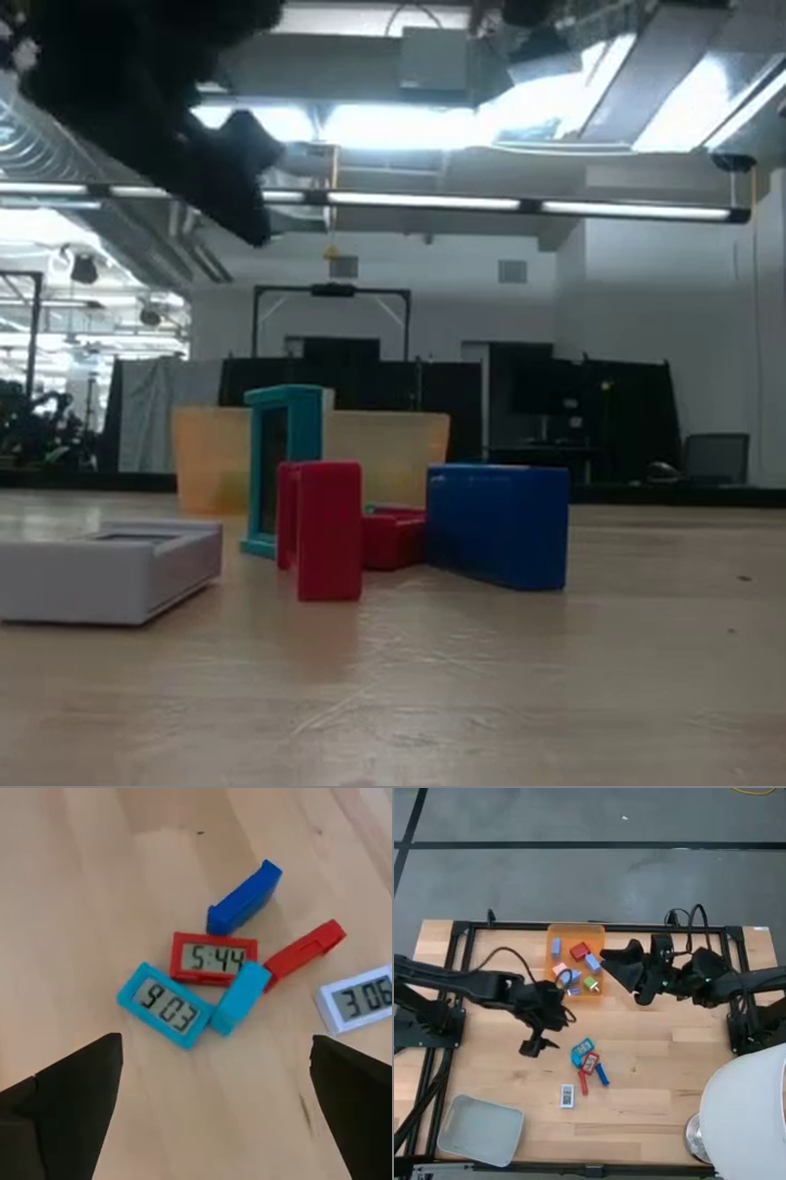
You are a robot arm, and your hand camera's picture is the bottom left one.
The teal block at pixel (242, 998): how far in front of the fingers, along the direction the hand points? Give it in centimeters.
9.3 centimeters
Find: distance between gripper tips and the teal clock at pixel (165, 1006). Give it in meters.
0.139 meters
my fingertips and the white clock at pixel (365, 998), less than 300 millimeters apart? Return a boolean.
true
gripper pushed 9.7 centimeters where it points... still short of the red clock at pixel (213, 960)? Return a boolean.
true
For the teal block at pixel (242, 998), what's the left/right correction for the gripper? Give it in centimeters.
right 2.4 centimeters
